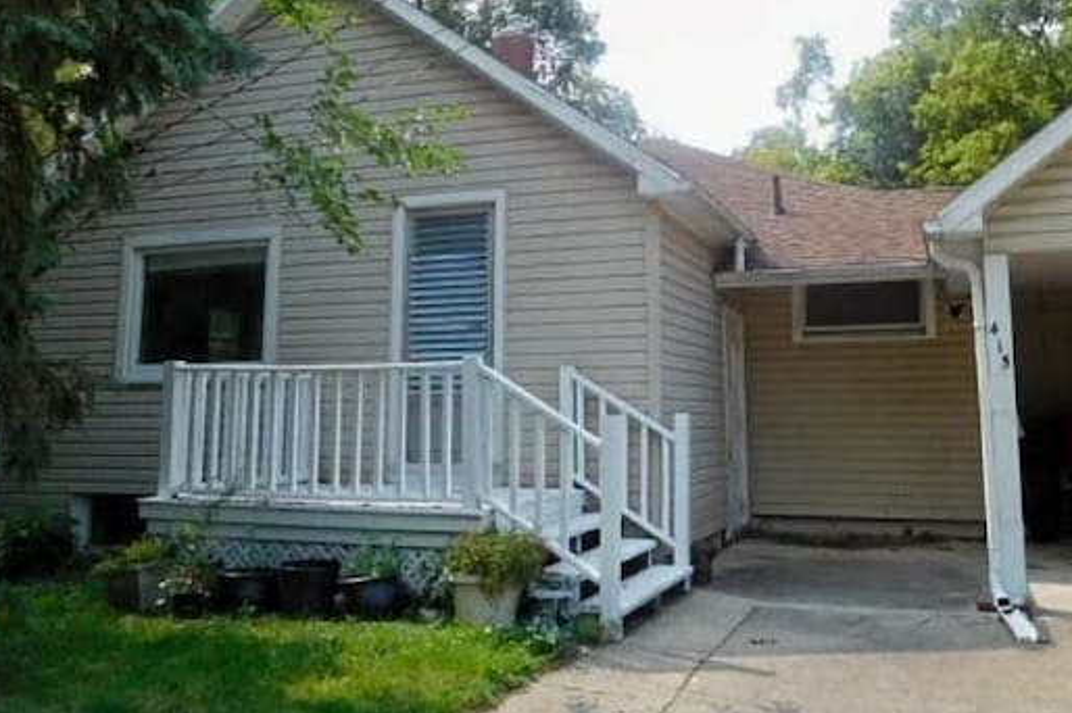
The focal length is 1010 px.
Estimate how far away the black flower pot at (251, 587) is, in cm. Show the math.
Opposite edges: (218, 589), (277, 589)
Real size ≈ 38.3 cm
Size in pixels = 277 − 218 = 59 px
Depth = focal length × real size ÷ size in pixels = 1010 × 38.3 ÷ 59 = 655.6 cm
